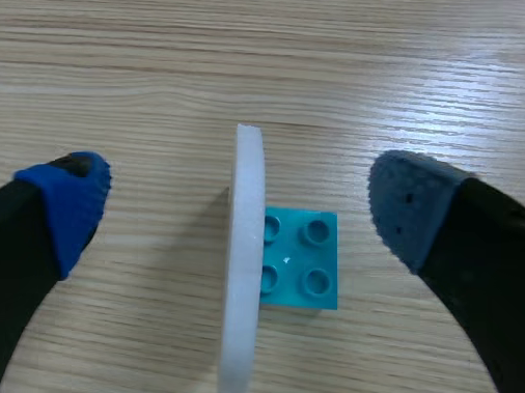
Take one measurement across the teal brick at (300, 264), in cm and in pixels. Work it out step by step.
Physical span ≈ 3.1 cm
Edge pixels: (298, 307), (304, 210)
Apparent span = √((304 − 298)² + (307 − 210)²) = 97 px
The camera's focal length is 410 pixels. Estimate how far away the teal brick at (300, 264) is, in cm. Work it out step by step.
Distance from the camera = focal length × physical span / apparent span = 410 × 3.1 / 97 = 13.1 cm
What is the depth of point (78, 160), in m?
0.108
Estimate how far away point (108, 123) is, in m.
0.179
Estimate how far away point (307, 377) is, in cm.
14.1
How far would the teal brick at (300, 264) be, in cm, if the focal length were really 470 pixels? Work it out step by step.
Distance from the camera = focal length × physical span / apparent span = 470 × 3.1 / 97 = 15.0 cm
